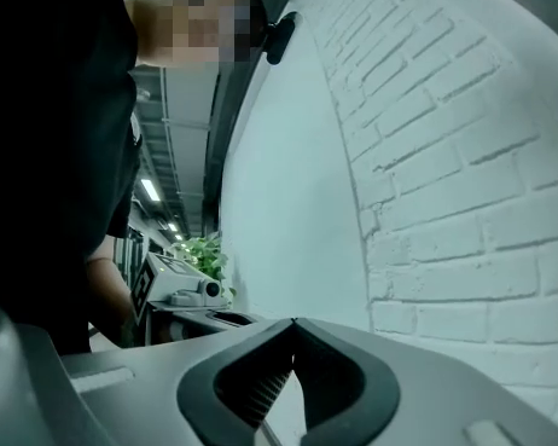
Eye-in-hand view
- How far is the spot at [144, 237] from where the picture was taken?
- 14ft
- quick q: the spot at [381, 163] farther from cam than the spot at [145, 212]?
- no
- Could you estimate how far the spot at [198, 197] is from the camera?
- 12ft
